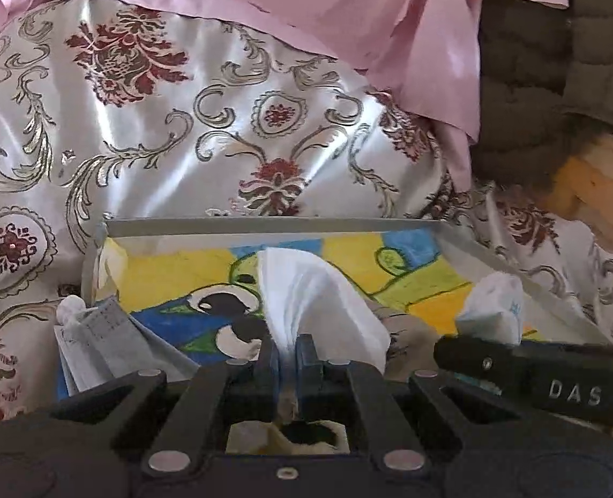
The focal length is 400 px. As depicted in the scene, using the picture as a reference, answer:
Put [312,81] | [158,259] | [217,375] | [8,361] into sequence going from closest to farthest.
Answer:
[217,375] → [8,361] → [158,259] → [312,81]

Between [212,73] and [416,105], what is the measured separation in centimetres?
31.9

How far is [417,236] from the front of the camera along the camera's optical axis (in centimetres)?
44.1

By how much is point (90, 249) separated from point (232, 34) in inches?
13.70

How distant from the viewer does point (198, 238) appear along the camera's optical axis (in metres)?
0.33

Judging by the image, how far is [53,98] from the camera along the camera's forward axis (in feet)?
1.03

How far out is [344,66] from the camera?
53.0cm

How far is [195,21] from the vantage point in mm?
450

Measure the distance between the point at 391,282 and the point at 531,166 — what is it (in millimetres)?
404

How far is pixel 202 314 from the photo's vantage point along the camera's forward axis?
270mm

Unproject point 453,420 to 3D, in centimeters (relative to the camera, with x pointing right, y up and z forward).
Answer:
(3.0, -3.4, 7.1)

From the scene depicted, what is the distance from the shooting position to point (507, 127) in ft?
1.88

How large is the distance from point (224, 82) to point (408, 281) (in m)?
0.30

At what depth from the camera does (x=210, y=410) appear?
0.248 ft

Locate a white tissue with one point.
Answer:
(310, 292)

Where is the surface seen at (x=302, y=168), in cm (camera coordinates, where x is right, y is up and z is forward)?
(-0.4, 7.8, 38.6)

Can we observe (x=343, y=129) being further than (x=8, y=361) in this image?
Yes

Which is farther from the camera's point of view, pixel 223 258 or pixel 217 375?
pixel 223 258
